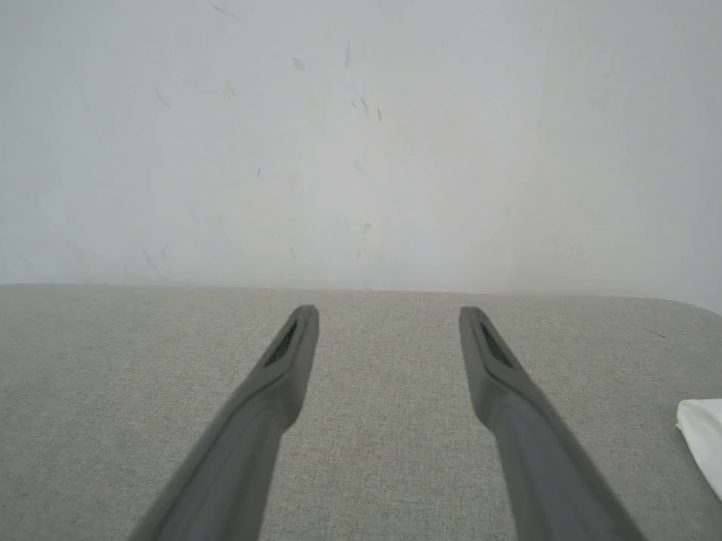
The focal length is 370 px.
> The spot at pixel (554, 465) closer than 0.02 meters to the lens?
no
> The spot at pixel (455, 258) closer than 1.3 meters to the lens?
yes
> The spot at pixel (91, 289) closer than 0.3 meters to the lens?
no
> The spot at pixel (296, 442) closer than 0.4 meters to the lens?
yes
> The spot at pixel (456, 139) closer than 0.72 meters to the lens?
yes
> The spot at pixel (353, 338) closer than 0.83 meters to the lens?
yes
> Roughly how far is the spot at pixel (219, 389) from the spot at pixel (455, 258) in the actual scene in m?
0.367
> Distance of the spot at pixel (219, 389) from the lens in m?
0.302
